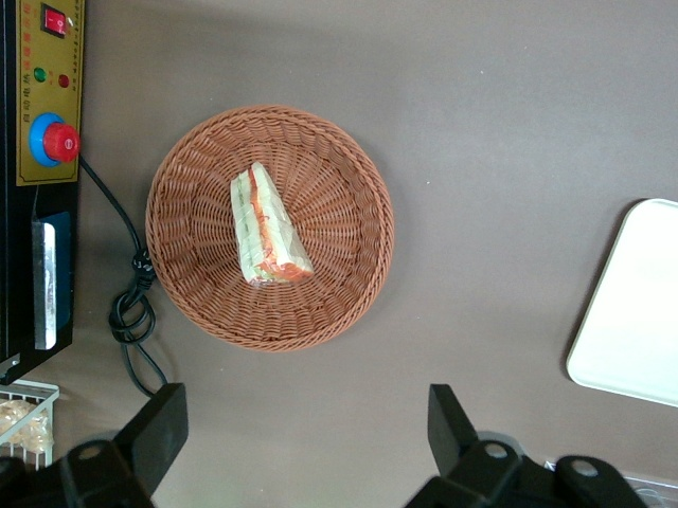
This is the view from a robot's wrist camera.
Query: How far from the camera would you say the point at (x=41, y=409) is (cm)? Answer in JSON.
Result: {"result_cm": 57.3}
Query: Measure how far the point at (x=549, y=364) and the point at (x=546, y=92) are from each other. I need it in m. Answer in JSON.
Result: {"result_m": 0.356}
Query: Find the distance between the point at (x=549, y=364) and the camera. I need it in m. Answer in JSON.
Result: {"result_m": 0.566}
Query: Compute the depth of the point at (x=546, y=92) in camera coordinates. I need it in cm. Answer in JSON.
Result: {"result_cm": 48.5}
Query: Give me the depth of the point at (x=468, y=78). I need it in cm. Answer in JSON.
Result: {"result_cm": 48.5}
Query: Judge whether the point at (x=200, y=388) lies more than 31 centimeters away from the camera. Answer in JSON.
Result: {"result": true}
